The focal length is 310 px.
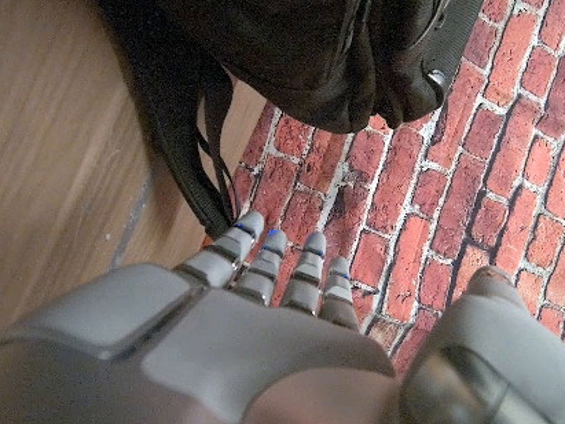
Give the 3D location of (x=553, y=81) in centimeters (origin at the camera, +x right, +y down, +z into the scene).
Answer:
(53.7, -24.1, 53.8)

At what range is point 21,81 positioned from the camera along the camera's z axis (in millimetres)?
167

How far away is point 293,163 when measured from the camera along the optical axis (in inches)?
22.05

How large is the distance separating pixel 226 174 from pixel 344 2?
0.238 metres

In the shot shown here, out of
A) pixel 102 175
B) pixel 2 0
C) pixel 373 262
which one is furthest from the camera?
pixel 373 262

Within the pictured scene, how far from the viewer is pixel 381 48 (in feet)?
0.564

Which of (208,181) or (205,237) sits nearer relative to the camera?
(208,181)

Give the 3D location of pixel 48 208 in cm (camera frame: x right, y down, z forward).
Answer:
(-13.7, -0.1, 21.4)

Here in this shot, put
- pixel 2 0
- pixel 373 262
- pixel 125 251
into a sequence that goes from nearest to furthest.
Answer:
pixel 2 0, pixel 125 251, pixel 373 262

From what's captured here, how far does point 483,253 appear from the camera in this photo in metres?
0.537

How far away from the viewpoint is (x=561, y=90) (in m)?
0.536

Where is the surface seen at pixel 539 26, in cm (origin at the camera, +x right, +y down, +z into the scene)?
(50.4, -33.8, 54.2)

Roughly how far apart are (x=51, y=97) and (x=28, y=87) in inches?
0.52

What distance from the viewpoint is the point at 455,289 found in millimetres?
530

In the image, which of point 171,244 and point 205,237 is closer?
point 171,244

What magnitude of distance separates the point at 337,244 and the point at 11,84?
0.437 m

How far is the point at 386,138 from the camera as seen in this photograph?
0.548 meters

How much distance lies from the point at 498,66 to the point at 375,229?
0.381m

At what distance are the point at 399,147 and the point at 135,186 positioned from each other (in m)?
0.436

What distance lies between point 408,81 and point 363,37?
0.199 feet

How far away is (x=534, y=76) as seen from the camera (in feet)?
1.774

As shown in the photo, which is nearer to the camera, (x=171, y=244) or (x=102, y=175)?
(x=102, y=175)

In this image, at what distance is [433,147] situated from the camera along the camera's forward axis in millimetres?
550
